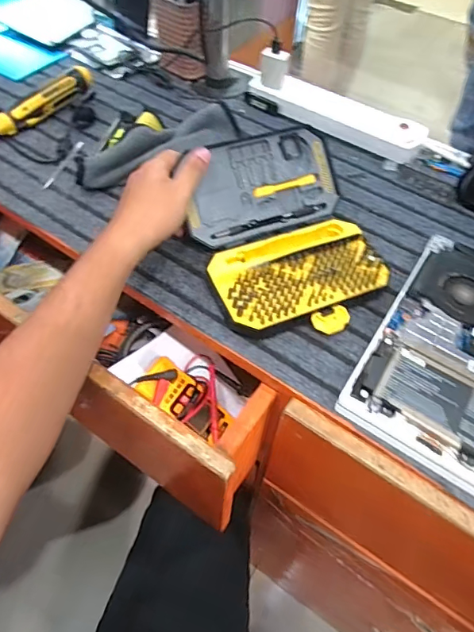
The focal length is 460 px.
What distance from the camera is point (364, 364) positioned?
1.407ft

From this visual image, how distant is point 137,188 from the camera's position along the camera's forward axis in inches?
17.32

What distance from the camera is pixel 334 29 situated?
1637 mm

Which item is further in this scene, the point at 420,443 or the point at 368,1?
the point at 368,1

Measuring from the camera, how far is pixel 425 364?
0.424 m

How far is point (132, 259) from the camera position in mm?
413

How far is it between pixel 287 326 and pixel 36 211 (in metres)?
0.328

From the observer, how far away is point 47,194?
564 mm

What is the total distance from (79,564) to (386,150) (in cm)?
102.7

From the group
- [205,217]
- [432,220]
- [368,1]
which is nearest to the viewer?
[205,217]

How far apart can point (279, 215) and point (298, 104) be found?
25.2cm

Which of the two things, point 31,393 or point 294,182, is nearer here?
point 31,393

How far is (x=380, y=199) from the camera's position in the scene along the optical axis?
0.586m

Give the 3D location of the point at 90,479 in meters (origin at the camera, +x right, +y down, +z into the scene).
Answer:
(-0.341, 0.382, 1.103)

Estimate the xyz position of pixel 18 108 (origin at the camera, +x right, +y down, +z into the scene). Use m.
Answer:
(-0.292, -0.278, 0.612)

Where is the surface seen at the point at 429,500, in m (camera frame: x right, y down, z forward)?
(0.156, 0.150, 0.382)

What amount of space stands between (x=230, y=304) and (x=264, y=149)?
0.629 ft

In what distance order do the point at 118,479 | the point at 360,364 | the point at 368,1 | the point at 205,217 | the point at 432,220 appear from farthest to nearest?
1. the point at 368,1
2. the point at 118,479
3. the point at 432,220
4. the point at 205,217
5. the point at 360,364

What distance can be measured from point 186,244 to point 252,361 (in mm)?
164

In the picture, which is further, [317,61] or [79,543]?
[317,61]

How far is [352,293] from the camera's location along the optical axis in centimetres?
47.3

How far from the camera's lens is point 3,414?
32.8 centimetres

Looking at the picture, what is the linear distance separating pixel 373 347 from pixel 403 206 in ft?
0.777
